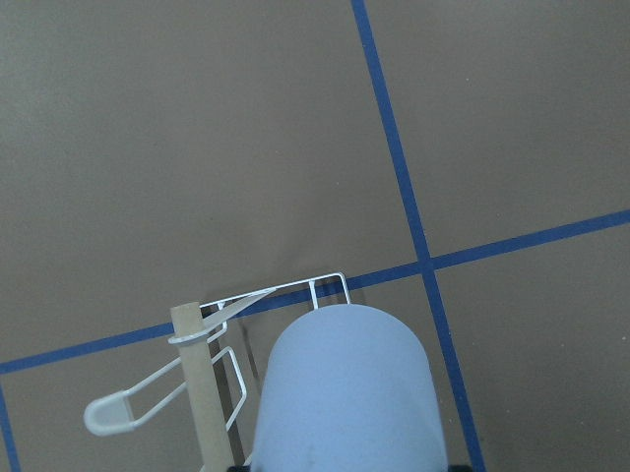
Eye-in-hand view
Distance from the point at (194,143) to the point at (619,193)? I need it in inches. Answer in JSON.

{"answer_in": 13.5}

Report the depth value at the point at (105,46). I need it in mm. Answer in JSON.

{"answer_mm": 402}

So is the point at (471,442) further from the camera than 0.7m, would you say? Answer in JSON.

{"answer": false}

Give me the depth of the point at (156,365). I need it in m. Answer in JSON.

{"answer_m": 0.401}

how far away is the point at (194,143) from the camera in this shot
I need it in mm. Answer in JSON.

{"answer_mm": 393}

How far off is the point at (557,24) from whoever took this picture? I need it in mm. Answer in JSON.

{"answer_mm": 354}

